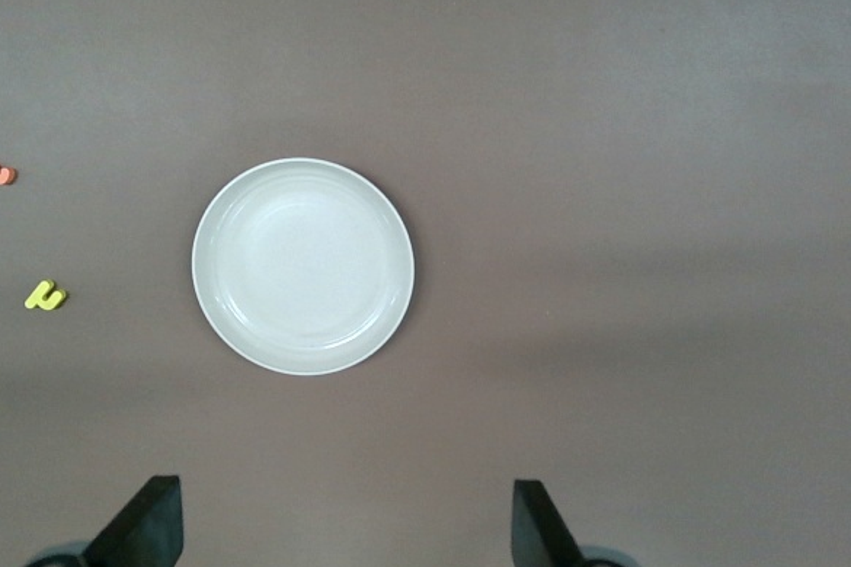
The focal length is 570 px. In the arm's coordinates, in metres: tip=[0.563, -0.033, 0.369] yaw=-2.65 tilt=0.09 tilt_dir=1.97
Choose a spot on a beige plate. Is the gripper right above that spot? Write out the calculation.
Beige plate: pixel (301, 266)
Going straight down, the gripper lands at: (376, 271)
Gap right in the picture ≈ -0.069 m
Gap up in the picture ≈ 0.005 m
Picture right, in the arm's axes = (cos(yaw), sin(yaw)) = (cos(-2.65), sin(-2.65)) = (-0.882, -0.472)
Picture up, in the arm's axes = (-sin(yaw), cos(yaw)) = (0.472, -0.882)
Move = gap right × picture right + gap up × picture up = -0.069 × (-0.882, -0.472) + 0.005 × (0.472, -0.882) = (0.063, 0.028) m
Goal = tip + move = (0.563, -0.033) + (0.063, 0.028) = (0.626, -0.005) m
Length of the move = √(0.063² + 0.028²) = 0.069 m
Lined up (within 0.02 m)? 0.069 ≥ 0.02, so no
